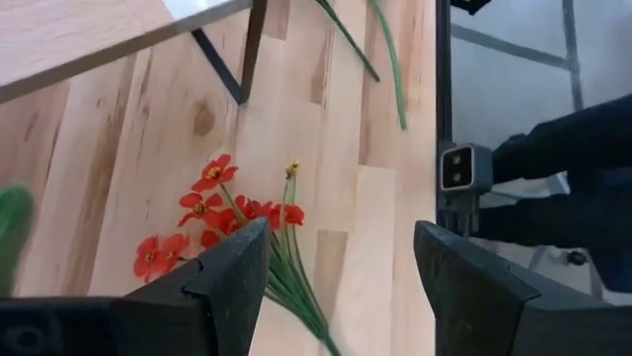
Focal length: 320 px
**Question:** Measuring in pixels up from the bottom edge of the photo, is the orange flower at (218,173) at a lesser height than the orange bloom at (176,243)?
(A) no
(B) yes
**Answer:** (A) no

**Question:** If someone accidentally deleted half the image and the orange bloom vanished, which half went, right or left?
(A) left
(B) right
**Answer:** (A) left

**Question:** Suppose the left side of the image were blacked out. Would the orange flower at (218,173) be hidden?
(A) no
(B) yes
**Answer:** (B) yes

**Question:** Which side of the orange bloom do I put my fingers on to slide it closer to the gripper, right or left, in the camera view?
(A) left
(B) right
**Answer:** (A) left

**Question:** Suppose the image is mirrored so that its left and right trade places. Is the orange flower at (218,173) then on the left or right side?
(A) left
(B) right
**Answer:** (B) right

